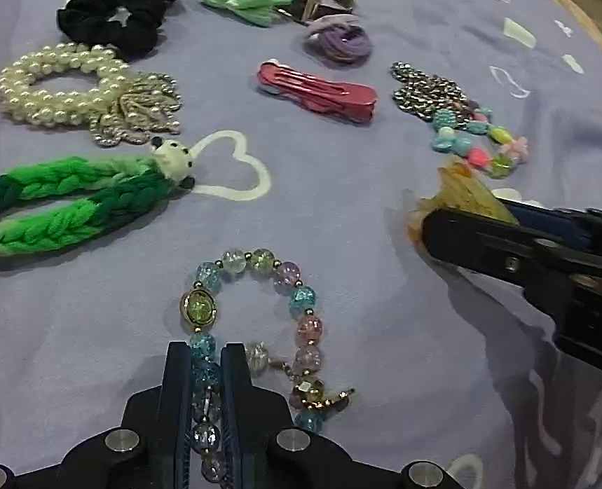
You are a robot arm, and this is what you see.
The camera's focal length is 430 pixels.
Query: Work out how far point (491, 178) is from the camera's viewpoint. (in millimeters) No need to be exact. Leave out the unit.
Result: 204
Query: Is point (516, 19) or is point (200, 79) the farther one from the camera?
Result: point (516, 19)
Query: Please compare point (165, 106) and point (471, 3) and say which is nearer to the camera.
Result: point (165, 106)
